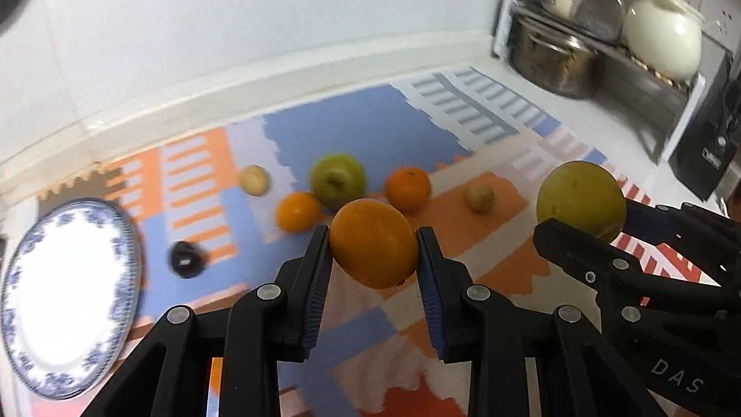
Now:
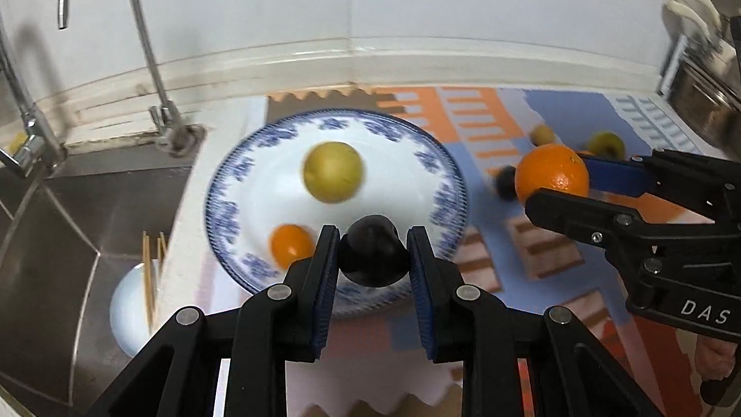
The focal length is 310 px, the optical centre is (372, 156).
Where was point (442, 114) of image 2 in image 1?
[157, 180]
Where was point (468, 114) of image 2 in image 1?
[184, 171]
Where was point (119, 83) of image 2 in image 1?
out of view
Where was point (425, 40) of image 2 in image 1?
[145, 97]
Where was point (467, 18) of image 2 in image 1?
[180, 58]
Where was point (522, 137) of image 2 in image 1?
[235, 186]
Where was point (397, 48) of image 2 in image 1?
[122, 115]
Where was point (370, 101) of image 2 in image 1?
[100, 182]
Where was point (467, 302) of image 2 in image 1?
on the gripper
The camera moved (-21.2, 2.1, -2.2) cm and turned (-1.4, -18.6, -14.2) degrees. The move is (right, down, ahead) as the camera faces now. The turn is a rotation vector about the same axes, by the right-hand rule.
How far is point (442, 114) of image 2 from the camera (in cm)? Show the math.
Same point in image 1: (157, 180)
Lens distortion: too large to triangulate
Depth by eye ≈ 35.3 cm
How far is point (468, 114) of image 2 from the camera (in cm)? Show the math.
Same point in image 1: (184, 171)
Lens distortion: too large to triangulate
Depth by eye ≈ 35.6 cm
